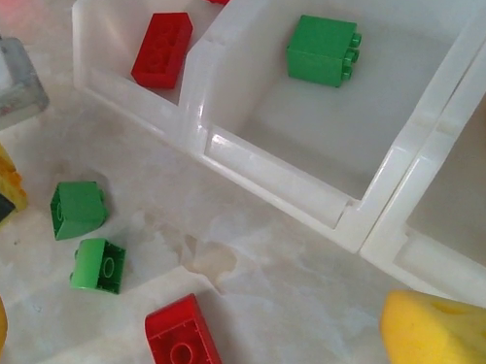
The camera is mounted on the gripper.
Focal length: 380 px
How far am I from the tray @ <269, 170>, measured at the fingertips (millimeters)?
138 mm
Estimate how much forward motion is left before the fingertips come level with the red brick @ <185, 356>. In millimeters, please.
77 mm
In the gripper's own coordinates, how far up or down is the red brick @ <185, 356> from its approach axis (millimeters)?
Down 117 mm
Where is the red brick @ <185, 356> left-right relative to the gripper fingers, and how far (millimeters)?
Left 4 mm
